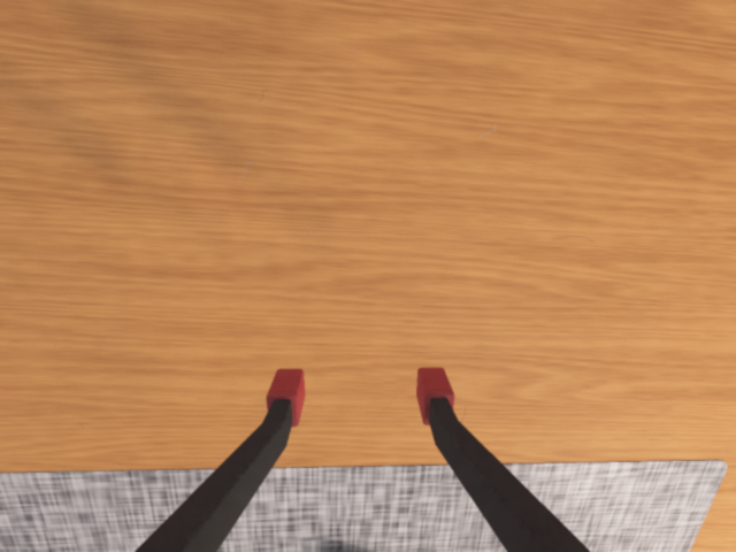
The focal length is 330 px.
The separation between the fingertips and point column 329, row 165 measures 99 millimeters.
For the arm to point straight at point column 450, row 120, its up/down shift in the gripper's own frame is 93 millimeters up.
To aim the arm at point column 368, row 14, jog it 4 millimeters to the right and 134 millimeters up.
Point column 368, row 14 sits 140 millimeters from the camera.
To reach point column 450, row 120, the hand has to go right.
